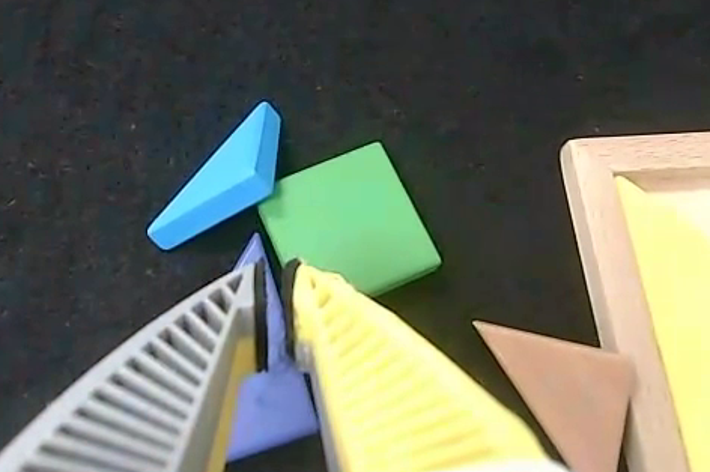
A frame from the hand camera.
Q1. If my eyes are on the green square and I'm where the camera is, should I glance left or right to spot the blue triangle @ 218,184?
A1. Left

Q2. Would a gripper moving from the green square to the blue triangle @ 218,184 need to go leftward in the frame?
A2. Yes

